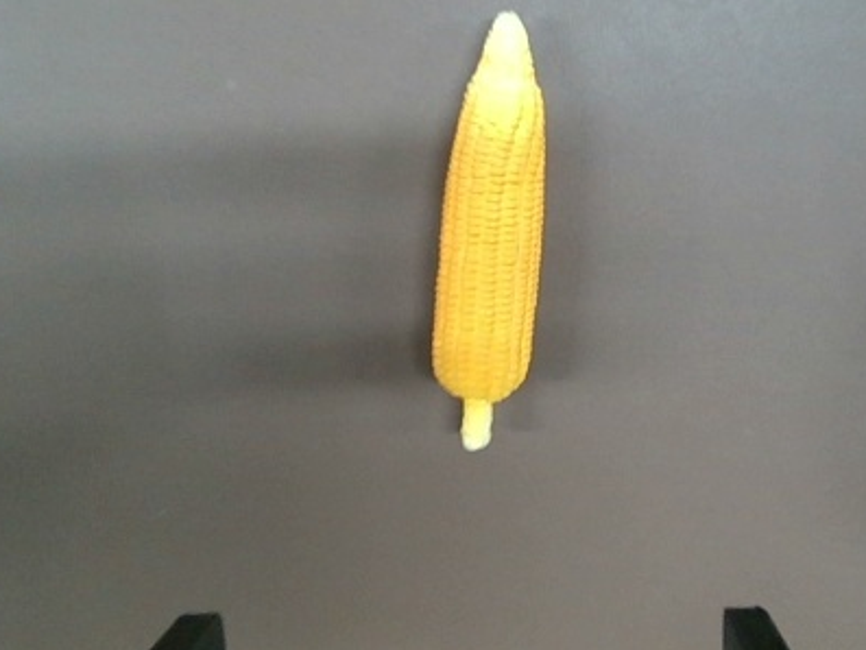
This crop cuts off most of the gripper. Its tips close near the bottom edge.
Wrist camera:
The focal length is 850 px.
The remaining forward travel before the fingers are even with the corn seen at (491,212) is 22.7 centimeters.
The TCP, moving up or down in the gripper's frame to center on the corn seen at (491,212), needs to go 7.9 centimeters up.
